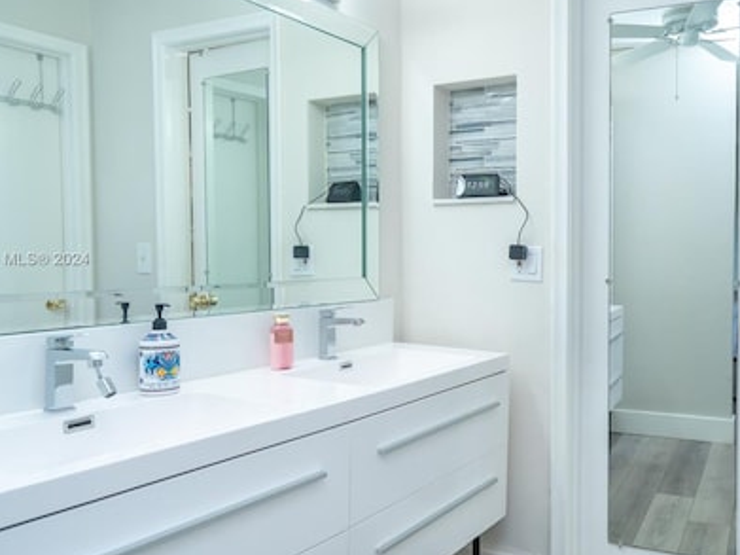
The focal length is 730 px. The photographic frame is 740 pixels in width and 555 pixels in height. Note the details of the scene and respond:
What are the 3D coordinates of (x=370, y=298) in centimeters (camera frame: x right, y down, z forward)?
(1, 7, 250)

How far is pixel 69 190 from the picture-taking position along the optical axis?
5.38 ft

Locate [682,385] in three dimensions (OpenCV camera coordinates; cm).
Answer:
(99, 34, 222)

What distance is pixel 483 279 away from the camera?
2.48 m

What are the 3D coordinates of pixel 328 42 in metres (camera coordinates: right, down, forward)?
(-0.13, -0.74, 2.31)

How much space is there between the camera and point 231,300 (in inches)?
79.2

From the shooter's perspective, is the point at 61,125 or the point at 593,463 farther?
the point at 593,463

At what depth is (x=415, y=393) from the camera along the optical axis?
1.84m

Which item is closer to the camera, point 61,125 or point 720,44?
point 61,125

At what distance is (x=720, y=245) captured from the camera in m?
2.13

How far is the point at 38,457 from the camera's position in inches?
56.1

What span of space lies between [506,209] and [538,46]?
54 cm

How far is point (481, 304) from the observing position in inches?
98.0

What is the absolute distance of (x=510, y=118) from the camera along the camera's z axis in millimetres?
2447

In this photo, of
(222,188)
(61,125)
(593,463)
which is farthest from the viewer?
(593,463)

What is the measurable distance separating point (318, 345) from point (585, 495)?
1020 millimetres

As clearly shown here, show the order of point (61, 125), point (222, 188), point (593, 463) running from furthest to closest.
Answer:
point (593, 463) → point (222, 188) → point (61, 125)

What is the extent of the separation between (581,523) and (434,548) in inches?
27.1

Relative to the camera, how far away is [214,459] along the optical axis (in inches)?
51.3

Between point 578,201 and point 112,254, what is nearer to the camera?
point 112,254

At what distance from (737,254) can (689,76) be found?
57cm

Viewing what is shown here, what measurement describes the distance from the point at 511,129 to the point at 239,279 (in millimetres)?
1059

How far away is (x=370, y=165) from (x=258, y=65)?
1.81 feet
